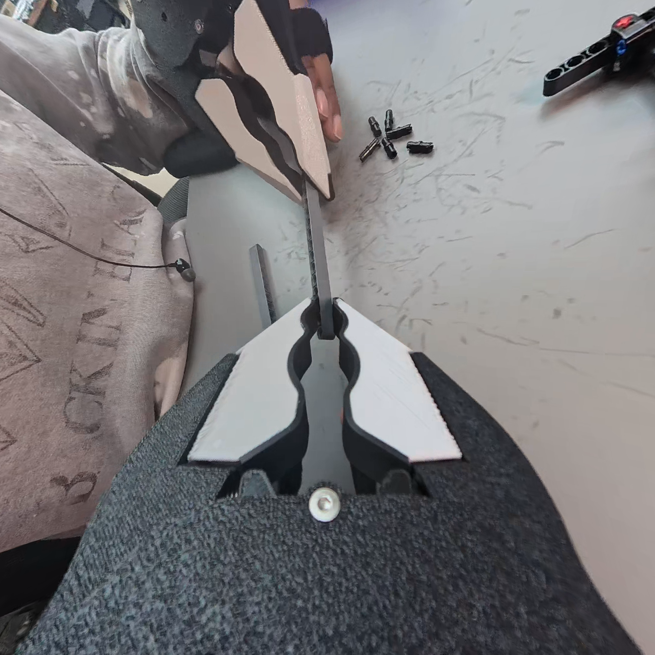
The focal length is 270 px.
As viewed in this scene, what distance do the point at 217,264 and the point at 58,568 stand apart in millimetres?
440

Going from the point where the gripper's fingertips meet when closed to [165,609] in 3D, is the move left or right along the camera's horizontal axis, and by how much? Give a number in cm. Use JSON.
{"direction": "left", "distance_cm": 2.3}

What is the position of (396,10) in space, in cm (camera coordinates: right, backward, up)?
(5.4, -21.4, 24.7)

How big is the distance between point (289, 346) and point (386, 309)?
7.8 centimetres

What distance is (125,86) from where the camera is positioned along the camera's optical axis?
29.9 cm

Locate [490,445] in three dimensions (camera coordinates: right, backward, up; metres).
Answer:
(0.039, -0.067, -0.028)

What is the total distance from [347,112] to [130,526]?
0.878ft

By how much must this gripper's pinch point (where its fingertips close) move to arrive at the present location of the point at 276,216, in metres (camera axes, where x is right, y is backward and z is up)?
(-0.043, -0.076, 0.078)

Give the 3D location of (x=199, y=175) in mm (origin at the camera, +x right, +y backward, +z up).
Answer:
(-149, -319, 177)

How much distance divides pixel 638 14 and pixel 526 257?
0.12 meters

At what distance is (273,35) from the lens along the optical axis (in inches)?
5.63

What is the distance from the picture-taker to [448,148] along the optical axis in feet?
0.53

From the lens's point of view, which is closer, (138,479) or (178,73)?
(138,479)

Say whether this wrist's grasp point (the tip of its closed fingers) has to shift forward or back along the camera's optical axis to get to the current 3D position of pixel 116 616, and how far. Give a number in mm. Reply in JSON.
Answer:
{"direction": "back", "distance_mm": 113}

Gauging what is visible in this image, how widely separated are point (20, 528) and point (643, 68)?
410mm

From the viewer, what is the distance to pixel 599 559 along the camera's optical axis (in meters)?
0.09

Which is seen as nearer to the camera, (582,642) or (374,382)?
(582,642)

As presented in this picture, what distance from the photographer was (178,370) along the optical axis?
0.23 meters

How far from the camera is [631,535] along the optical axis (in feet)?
0.30

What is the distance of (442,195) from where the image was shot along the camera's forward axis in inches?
6.15

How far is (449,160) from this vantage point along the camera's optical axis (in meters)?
0.16

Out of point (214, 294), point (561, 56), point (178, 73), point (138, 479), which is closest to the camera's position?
point (138, 479)

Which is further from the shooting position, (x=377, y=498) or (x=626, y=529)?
(x=626, y=529)

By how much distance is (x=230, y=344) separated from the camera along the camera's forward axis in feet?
0.71

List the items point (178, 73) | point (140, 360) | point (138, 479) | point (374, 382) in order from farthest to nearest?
point (140, 360) → point (178, 73) → point (374, 382) → point (138, 479)

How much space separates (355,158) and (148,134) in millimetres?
289

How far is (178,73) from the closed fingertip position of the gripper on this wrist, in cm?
17.6
